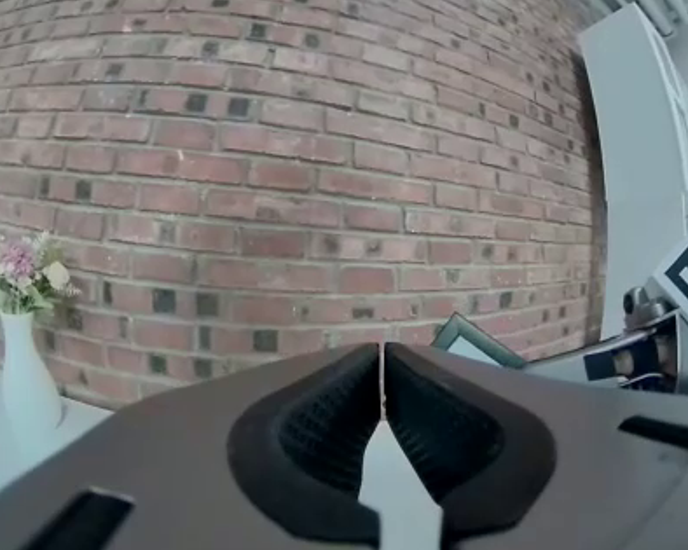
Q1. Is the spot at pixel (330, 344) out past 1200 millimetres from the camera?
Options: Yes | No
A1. No

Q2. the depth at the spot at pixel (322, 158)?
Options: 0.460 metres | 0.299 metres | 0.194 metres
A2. 0.460 metres

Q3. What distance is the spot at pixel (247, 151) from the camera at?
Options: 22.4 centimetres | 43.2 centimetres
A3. 43.2 centimetres

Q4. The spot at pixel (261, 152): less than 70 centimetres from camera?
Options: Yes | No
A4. Yes

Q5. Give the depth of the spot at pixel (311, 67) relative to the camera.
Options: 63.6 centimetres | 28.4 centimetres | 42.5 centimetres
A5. 42.5 centimetres

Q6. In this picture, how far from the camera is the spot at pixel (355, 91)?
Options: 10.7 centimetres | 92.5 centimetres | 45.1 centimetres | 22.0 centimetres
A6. 45.1 centimetres

